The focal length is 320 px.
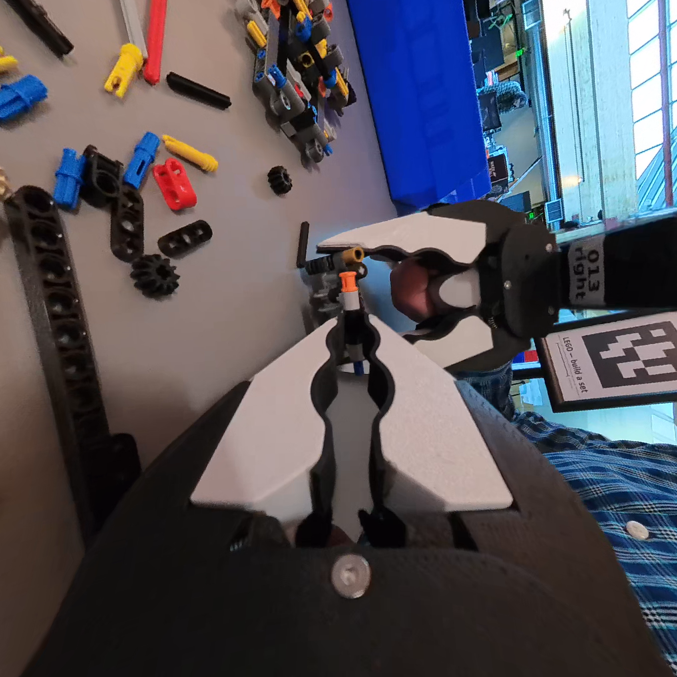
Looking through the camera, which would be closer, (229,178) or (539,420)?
(229,178)

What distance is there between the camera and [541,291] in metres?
0.206

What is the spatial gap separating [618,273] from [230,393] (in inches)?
7.88

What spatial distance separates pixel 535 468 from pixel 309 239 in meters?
0.174

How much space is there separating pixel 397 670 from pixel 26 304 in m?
0.106

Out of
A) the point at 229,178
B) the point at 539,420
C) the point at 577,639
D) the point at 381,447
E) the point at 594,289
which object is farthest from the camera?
the point at 539,420

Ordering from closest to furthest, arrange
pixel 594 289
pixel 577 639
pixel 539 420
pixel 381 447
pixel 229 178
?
pixel 577 639 < pixel 381 447 < pixel 229 178 < pixel 594 289 < pixel 539 420

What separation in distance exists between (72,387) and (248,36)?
7.85 inches

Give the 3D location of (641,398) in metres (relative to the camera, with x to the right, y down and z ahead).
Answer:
(0.548, 0.110, 0.549)

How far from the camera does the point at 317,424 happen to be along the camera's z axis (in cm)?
8.0

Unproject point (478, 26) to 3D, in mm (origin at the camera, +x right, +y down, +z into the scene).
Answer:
(1178, -2568, 2733)

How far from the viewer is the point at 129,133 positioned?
114 mm

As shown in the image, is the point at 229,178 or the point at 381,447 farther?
the point at 229,178

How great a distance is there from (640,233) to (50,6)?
0.238 m

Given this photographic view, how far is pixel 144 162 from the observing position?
0.111 m

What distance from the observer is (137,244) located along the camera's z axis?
105 millimetres

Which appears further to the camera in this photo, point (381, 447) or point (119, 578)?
point (381, 447)

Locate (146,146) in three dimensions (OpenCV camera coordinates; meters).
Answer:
(-0.063, -0.063, 0.113)

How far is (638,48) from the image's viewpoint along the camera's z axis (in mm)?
4487

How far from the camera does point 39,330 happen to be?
3.20 inches

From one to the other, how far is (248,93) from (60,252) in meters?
0.139

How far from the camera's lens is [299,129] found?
0.195 metres

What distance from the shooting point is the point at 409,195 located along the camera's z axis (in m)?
0.360
